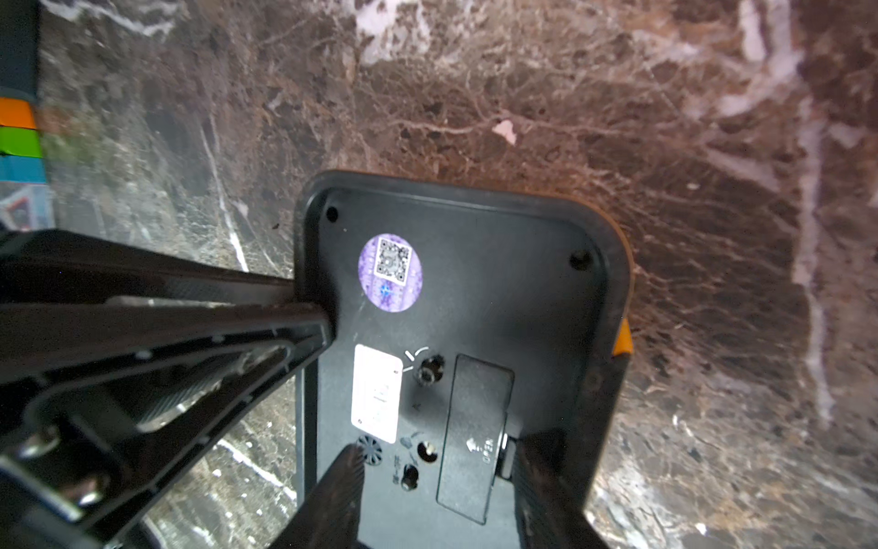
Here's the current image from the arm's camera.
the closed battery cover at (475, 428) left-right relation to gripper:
Right
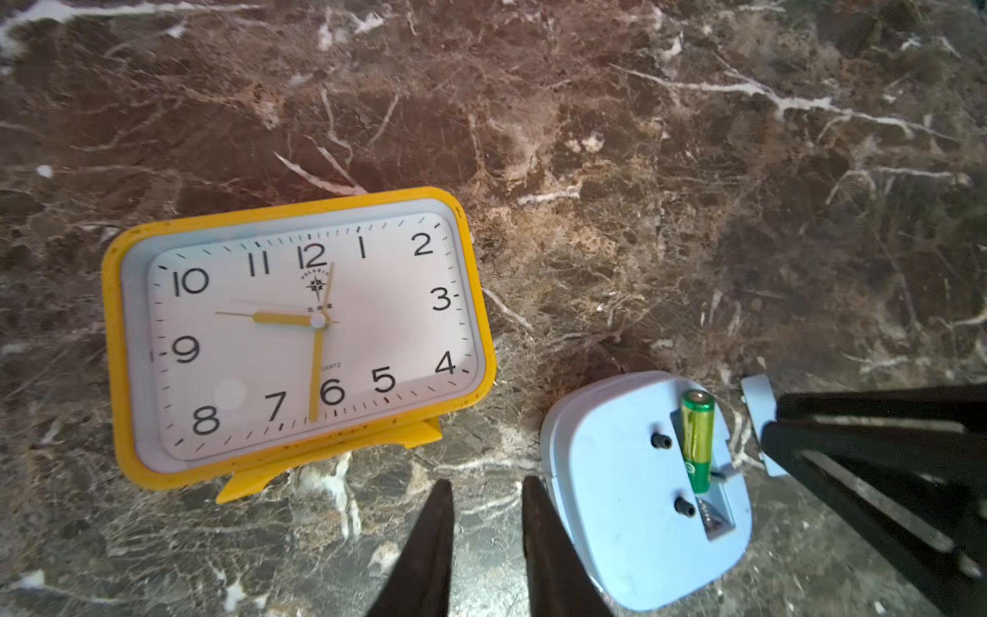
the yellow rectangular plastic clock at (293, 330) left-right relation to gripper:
Left
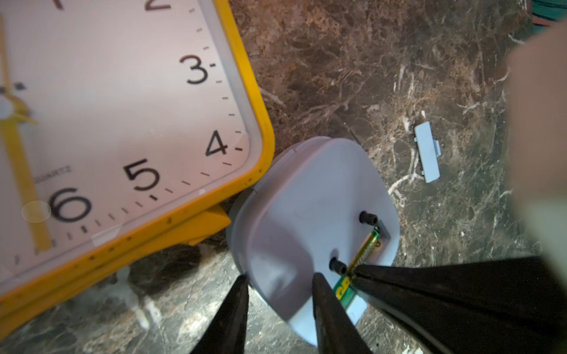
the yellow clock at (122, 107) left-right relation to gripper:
Left
